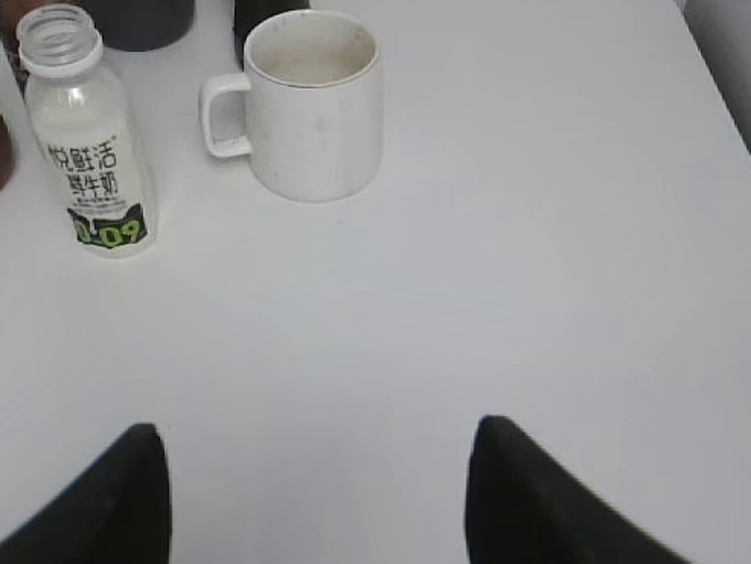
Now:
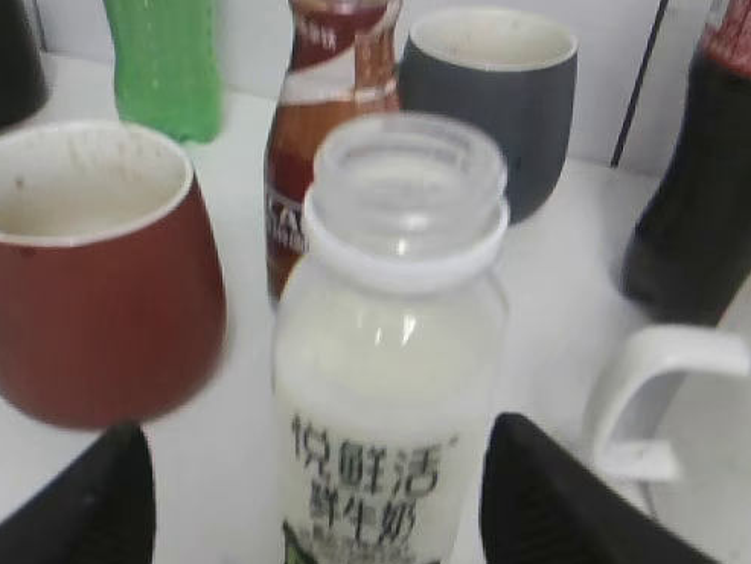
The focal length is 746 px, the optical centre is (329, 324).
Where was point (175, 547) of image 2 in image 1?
[23, 247]
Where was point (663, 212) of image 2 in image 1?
[241, 16]
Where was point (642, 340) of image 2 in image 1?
[206, 84]
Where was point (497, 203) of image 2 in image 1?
[94, 34]
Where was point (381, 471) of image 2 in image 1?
[90, 158]
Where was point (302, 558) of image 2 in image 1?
[81, 221]
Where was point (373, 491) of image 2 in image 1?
[92, 170]
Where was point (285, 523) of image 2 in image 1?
[68, 209]
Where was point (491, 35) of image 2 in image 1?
out of view
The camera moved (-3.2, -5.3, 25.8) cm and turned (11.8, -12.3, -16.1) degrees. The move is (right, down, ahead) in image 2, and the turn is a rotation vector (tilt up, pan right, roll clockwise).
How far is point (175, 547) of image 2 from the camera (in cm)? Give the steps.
Match in image 1: (23, 247)
Lens distortion: small
Without the rotation = (23, 247) rotated by (-11.8, 12.3, 16.1) degrees = (208, 345)
Disparity in y = 345 - 547 = -202 px
Pixels from centre = 345 - 324 = 21 px
Depth = (focal length · move down - pixels from centre · move ahead) / disparity = (746 · (-5.3) - 21 · 25.8) / (-202) = (-3953.8 - 541.8) / (-202) = -4495.6 / (-202) = 22.3 cm
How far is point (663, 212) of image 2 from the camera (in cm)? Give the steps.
Match in image 1: (241, 16)
Lens distortion: small
Without the rotation = (241, 16) rotated by (-11.8, 12.3, 16.1) degrees = (464, 191)
Disparity in x = 464 - 663 = -199 px
Pixels from centre = 464 - 329 = 135 px
Depth = (focal length · move right - pixels from centre · move ahead) / disparity = (746 · (-3.2) - 135 · 25.8) / (-199) = (-2387.2 - 3483) / (-199) = -5870.2 / (-199) = 29.5 cm
